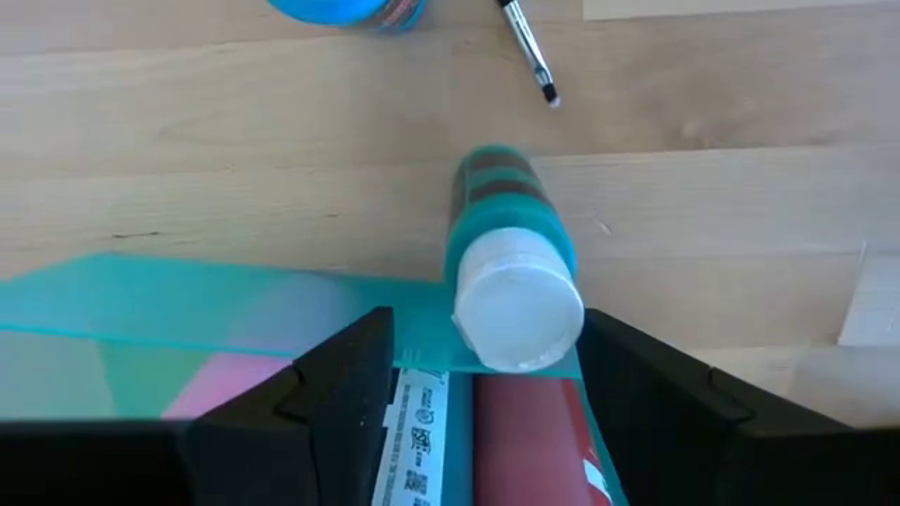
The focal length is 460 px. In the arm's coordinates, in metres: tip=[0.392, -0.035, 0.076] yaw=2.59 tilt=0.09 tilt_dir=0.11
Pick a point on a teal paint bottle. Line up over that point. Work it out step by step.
Teal paint bottle: pixel (511, 250)
Spot straight below the gripper: (492, 327)
Offset right in the image: about 0.002 m
Offset up in the image: about 0.024 m
Image right, in the arm's axes = (cos(yaw), sin(yaw)) = (cos(2.59), sin(2.59)) = (-0.852, 0.524)
Image up, in the arm's axes = (-sin(yaw), cos(yaw)) = (-0.524, -0.852)
Move = offset right * image right + offset up * image up = 0.002 * (-0.852, 0.524) + 0.024 * (-0.524, -0.852) = (-0.014, -0.019) m
Target = tip + move = (0.392, -0.035) + (-0.014, -0.019) = (0.378, -0.054) m
Length of the move = sqrt((-0.014)^2 + (-0.019)^2) = 0.024 m
Lined up to begin with (within 0.02 m)? 0.024 >= 0.02, so no
